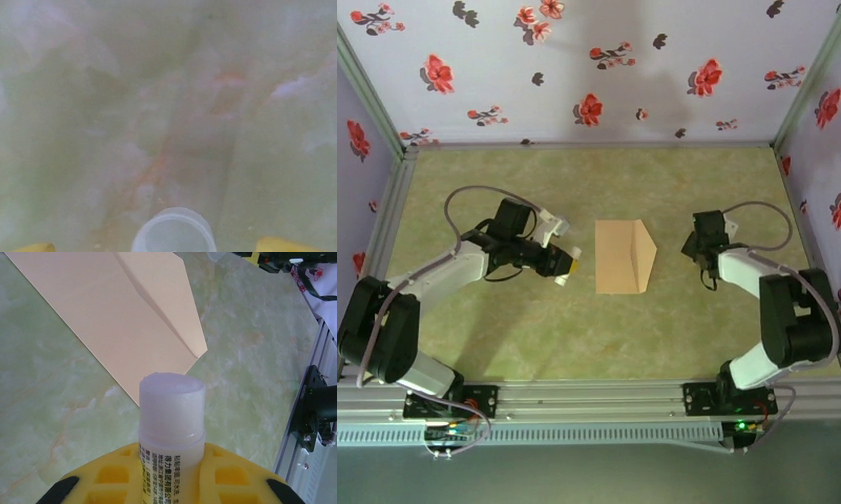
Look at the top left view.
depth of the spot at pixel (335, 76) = 125 mm.
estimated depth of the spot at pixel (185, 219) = 120 mm.
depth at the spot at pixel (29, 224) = 125 mm.
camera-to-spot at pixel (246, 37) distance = 131 mm.
